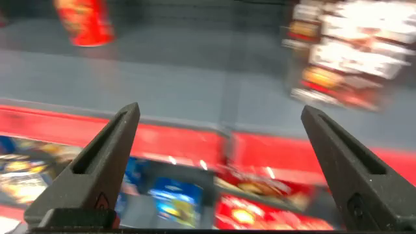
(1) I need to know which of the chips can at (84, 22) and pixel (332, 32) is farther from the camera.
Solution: the chips can at (84, 22)
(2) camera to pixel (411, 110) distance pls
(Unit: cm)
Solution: 23.6 cm
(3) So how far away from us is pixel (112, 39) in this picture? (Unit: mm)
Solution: 354 mm
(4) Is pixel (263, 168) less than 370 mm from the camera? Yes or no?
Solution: yes
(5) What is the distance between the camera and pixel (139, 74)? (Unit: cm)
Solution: 28.7 cm
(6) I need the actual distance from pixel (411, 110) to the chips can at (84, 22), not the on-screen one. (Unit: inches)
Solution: 17.7 in
